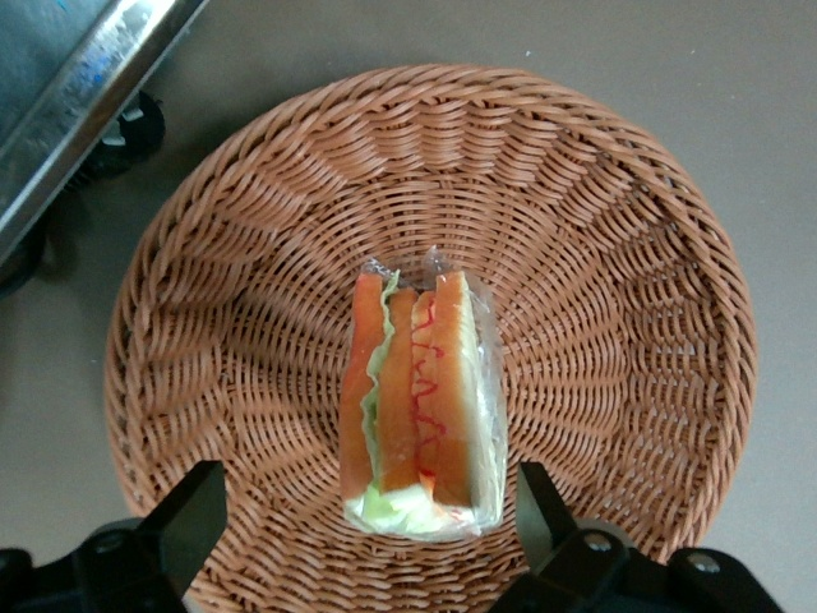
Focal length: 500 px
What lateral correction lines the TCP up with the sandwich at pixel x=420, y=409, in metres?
From here, 0.015 metres to the right.
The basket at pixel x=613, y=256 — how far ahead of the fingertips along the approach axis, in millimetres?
102 millimetres forward.
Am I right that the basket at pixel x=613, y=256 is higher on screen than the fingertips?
Yes.
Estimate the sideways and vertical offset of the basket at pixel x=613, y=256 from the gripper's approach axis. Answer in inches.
Move 4.6 inches to the right and 2.6 inches up.
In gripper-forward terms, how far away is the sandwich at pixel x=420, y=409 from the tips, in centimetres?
Approximately 0.6 centimetres.
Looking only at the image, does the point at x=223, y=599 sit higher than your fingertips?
No.
